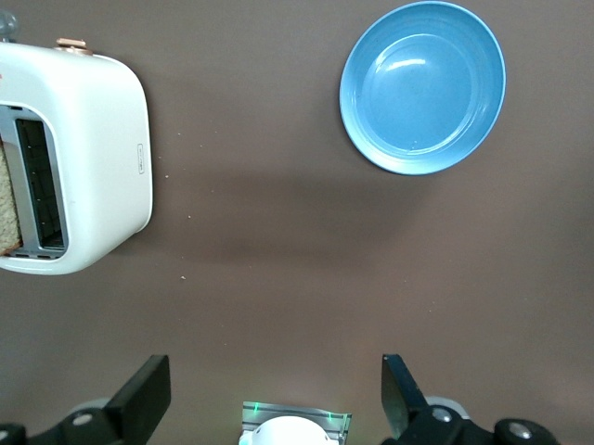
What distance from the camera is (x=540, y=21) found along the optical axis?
1.399 ft

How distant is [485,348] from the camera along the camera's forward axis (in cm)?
58.8

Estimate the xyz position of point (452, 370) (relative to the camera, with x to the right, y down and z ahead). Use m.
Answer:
(0.258, 0.244, 0.605)

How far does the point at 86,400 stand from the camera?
25.51 inches

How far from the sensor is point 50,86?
31.0cm

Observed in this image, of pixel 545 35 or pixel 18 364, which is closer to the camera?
pixel 545 35

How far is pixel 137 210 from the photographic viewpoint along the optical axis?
1.504ft

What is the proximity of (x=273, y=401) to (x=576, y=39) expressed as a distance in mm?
692

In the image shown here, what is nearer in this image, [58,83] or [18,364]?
[58,83]

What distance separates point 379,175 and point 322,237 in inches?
4.72

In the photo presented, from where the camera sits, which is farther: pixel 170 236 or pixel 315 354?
pixel 315 354

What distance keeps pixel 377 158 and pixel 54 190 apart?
1.217 feet

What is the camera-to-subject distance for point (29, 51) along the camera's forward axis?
1.020 ft

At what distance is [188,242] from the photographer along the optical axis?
535 mm

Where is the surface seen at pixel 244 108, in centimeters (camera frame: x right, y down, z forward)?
(-7.3, -15.4, 46.8)

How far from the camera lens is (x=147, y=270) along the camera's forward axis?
0.553 meters

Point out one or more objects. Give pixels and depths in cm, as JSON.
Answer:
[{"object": "white toaster", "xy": [94, 139], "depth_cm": 35.0}, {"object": "blue plate", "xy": [423, 86], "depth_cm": 44.9}]

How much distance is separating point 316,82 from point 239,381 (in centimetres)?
50.0
